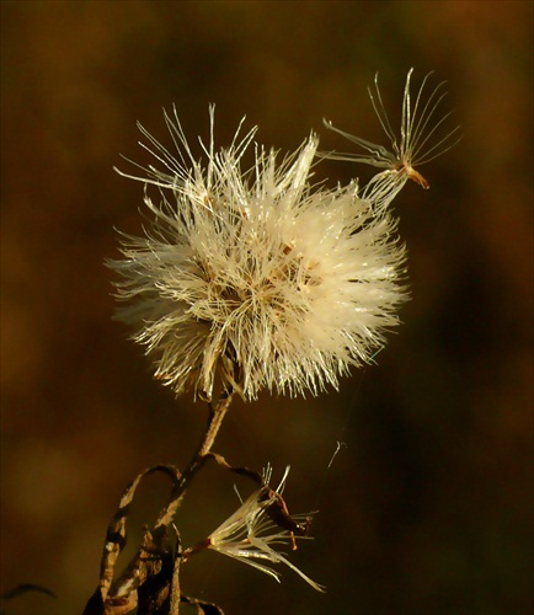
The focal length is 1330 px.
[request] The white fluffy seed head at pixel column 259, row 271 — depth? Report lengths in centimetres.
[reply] 8.7 centimetres
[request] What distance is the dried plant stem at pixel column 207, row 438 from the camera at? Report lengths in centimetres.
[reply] 7.9 centimetres
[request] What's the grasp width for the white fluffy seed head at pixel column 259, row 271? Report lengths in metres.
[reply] 0.019 metres
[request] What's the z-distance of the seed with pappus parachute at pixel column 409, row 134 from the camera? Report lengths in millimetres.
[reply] 88 millimetres
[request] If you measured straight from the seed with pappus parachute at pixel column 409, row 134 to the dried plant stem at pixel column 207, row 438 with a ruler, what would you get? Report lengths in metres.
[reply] 0.025 metres
